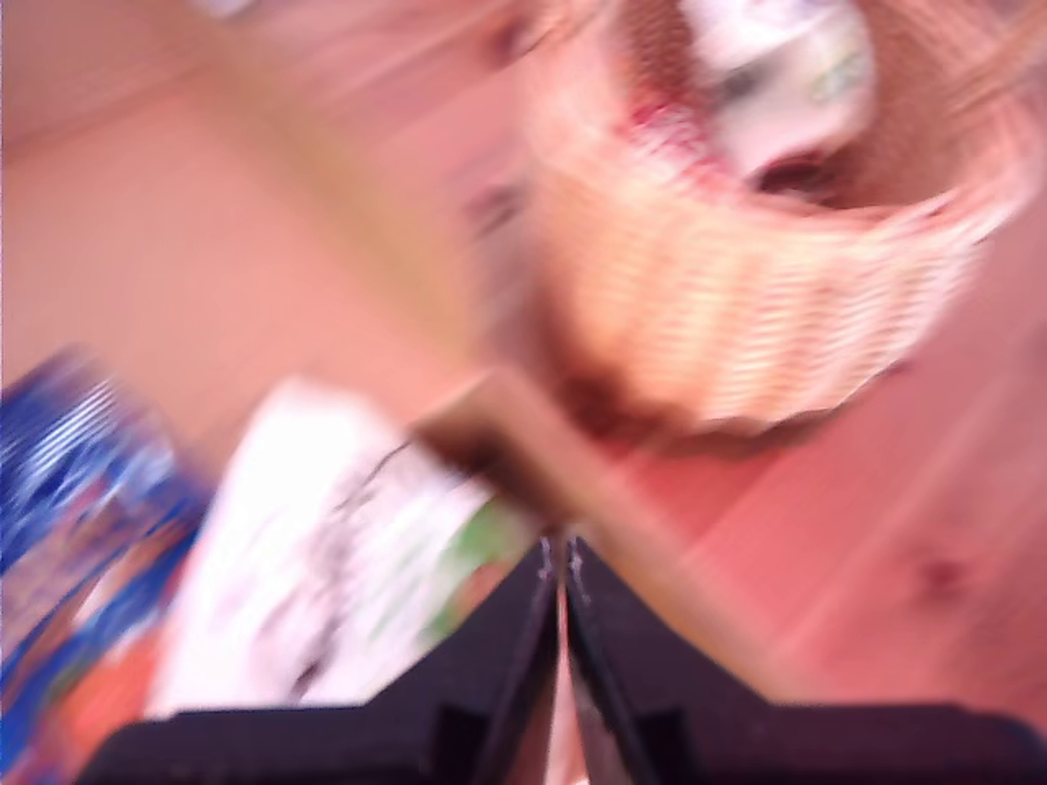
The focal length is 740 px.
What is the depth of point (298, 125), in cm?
29.1
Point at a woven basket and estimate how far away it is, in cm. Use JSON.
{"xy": [732, 303], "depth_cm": 25.4}
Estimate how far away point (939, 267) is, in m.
0.246
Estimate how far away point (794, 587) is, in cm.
29.9
